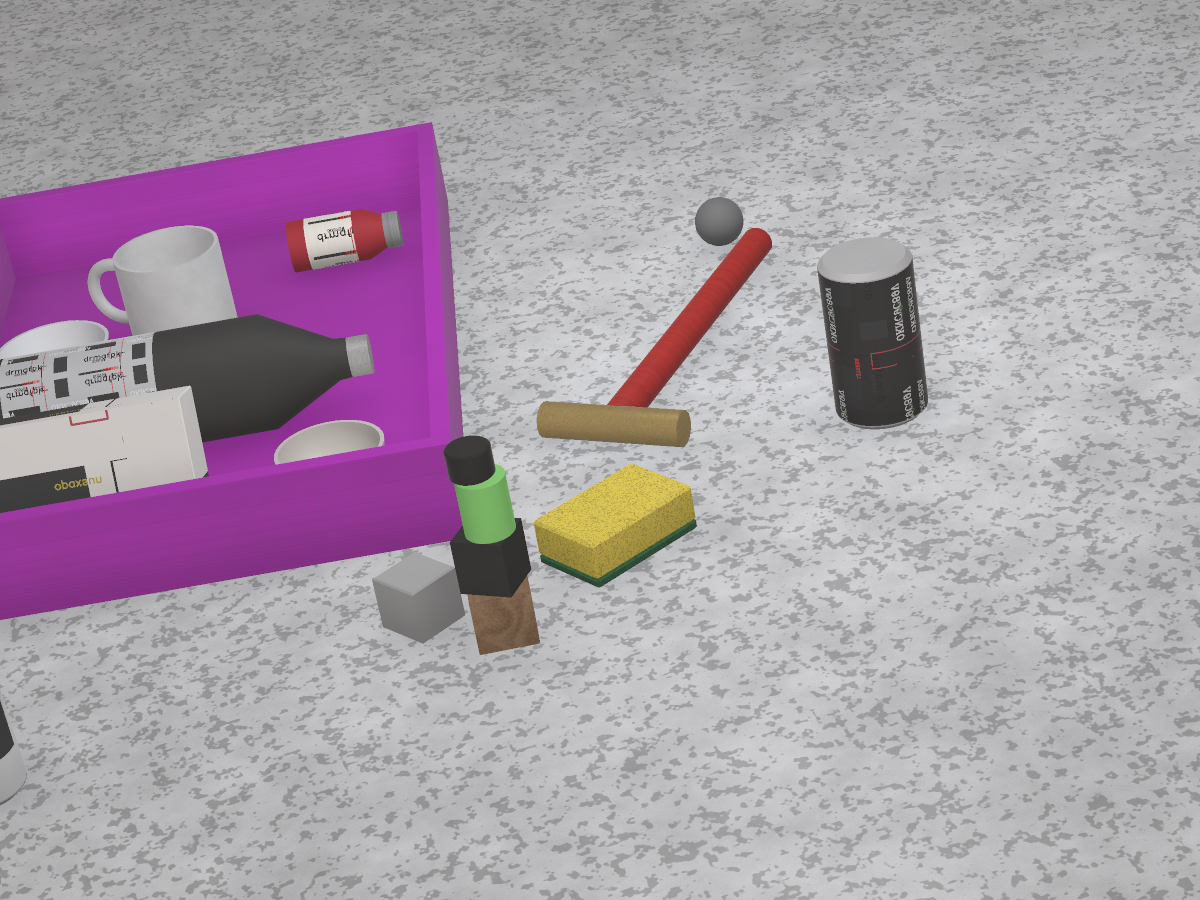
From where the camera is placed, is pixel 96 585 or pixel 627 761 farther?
pixel 96 585

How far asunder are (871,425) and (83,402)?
22.78 inches

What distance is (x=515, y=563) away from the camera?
169.7 cm

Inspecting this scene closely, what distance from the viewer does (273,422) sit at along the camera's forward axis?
1.999 metres

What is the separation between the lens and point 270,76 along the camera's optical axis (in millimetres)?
2732

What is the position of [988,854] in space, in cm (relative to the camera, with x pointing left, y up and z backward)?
(-21.1, -22.0, -145.9)

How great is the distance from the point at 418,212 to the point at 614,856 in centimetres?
96.6

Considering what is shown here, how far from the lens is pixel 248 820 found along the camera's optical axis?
1.596m

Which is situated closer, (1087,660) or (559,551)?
(1087,660)

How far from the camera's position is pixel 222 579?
1849mm

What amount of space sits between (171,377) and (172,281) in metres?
0.174

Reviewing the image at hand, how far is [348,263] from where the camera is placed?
2282 millimetres

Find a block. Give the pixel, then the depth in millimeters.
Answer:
(504,620), 1705 millimeters

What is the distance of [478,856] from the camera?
1.529 meters

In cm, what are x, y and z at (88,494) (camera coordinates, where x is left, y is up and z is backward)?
(35.5, -3.1, -186.1)

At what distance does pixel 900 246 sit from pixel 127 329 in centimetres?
71.0

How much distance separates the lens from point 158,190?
2.337m

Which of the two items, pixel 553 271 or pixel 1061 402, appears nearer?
pixel 1061 402

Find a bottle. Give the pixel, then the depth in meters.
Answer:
(341, 238), 2.254 meters
